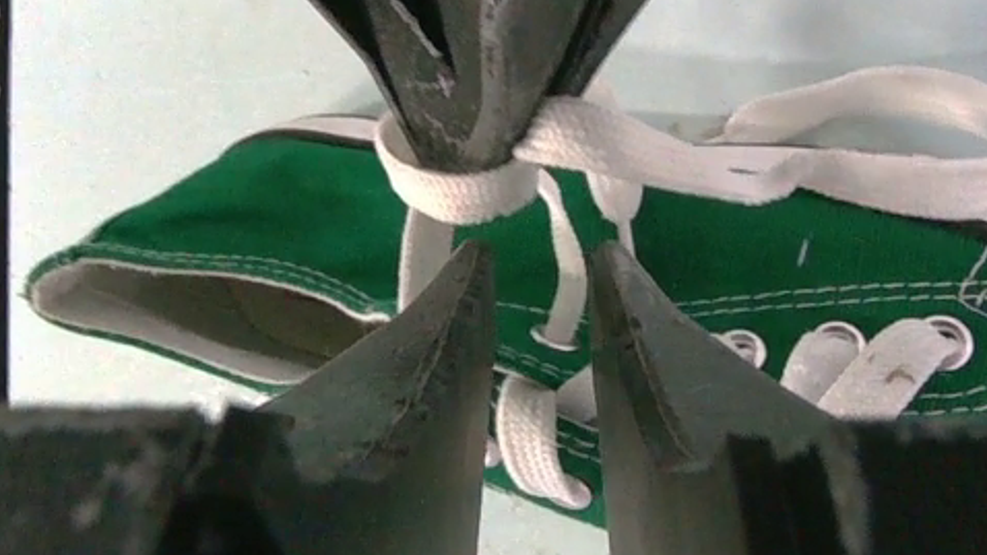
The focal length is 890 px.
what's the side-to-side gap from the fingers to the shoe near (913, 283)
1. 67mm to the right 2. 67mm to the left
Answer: 1
